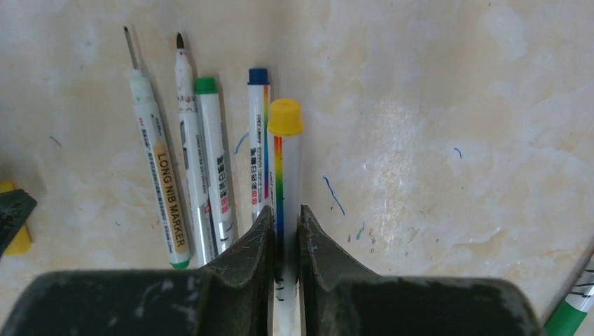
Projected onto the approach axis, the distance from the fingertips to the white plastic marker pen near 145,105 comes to 0.037m.
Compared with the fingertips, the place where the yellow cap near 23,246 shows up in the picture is lower.
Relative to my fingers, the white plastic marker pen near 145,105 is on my left.
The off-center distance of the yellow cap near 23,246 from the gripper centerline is 0.157m to the left.
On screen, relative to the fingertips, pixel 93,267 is lower.
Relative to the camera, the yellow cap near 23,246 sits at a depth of 0.176m.
